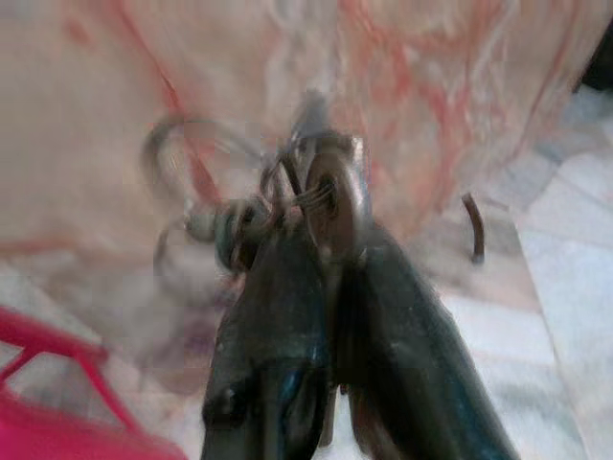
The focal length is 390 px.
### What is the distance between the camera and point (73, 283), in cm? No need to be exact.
Estimated at 30 centimetres.

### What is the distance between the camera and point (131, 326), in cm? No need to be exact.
Estimated at 37 centimetres.

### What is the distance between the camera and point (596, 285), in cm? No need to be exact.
Estimated at 88 centimetres.

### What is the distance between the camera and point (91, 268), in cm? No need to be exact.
Estimated at 30 centimetres.

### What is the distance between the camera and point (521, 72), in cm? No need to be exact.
Estimated at 55 centimetres.

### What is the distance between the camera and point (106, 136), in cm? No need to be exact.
Estimated at 24 centimetres.

